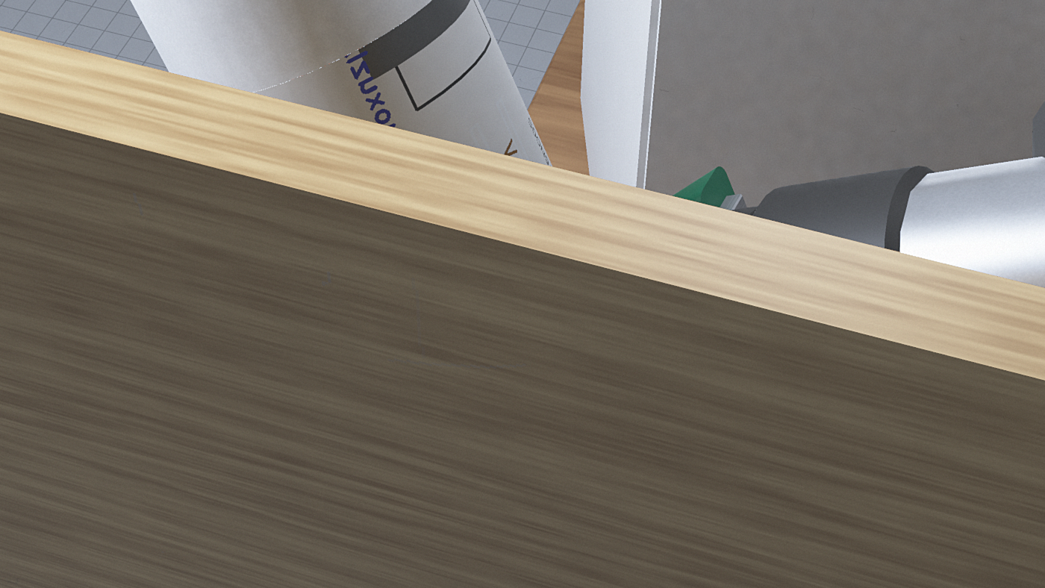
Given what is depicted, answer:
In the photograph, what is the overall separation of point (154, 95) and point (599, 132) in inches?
23.84

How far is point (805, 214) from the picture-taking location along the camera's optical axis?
19.19 inches

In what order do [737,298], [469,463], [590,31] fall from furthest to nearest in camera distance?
[590,31]
[469,463]
[737,298]

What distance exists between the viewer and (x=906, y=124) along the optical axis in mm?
758

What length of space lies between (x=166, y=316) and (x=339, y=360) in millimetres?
37

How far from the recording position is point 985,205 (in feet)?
1.513

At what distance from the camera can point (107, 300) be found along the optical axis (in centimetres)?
37.2

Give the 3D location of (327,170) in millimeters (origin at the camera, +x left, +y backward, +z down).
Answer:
(35, -330, -22)

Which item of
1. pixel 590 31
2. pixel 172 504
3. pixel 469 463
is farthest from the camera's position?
pixel 590 31

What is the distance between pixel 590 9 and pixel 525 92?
1.258m

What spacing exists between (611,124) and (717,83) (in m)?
0.144

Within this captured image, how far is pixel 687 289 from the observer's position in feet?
1.027

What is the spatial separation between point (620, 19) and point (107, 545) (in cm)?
43.3

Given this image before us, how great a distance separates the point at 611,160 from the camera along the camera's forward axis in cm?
88.1

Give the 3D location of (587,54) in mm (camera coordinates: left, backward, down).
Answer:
(-35, -987, -128)

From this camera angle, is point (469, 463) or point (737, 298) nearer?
point (737, 298)

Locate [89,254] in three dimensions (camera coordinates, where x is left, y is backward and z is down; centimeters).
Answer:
(8.5, -36.3, -0.8)

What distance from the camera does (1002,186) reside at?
0.463 m

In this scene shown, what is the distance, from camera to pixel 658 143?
0.758 m

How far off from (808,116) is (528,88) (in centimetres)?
148.6

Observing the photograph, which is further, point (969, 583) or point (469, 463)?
point (469, 463)

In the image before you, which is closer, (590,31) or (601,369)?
(601,369)

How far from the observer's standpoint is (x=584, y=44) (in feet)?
3.290
